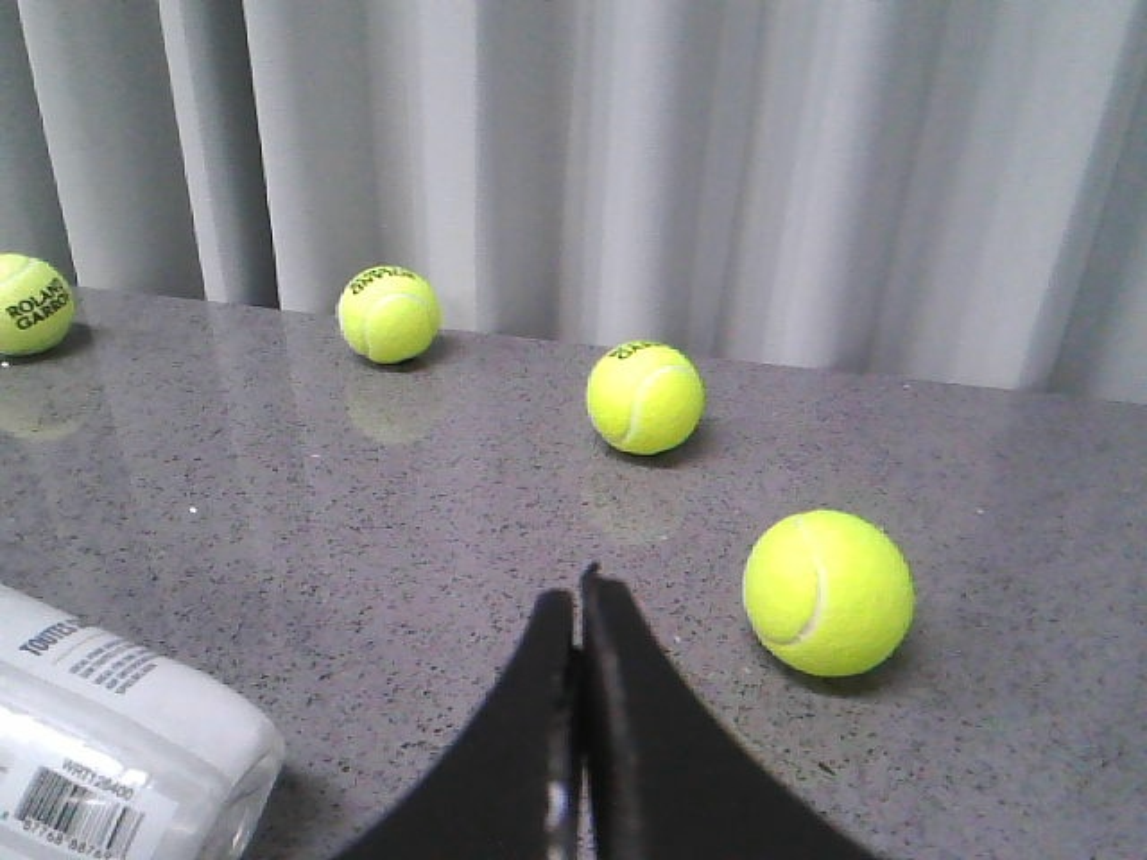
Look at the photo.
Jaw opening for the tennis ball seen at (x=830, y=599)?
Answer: Probably around 6.6 cm.
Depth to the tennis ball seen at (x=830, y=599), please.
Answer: It's 34.3 cm away.
